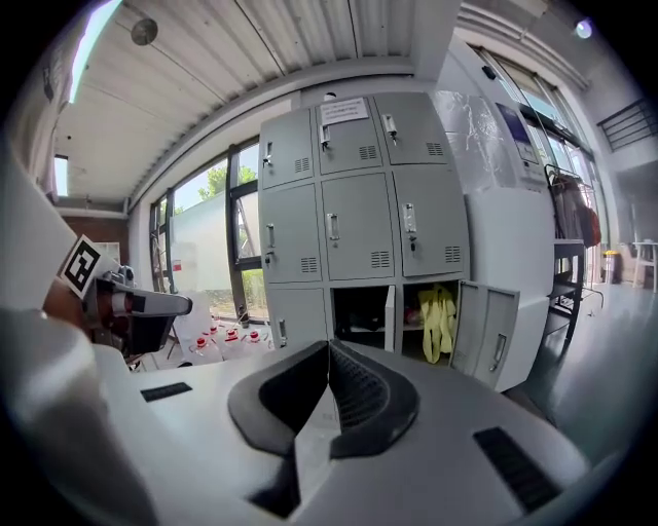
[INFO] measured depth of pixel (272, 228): 667 millimetres
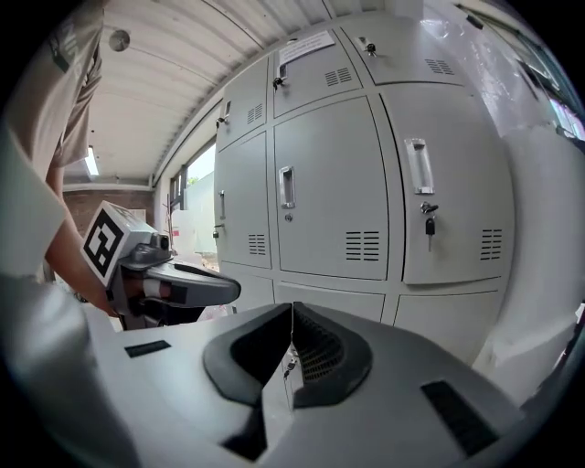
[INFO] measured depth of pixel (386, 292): 244 millimetres
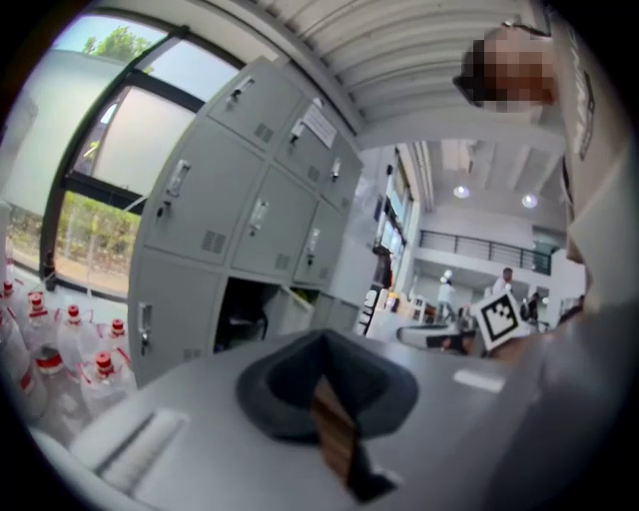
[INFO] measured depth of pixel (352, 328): 767 millimetres
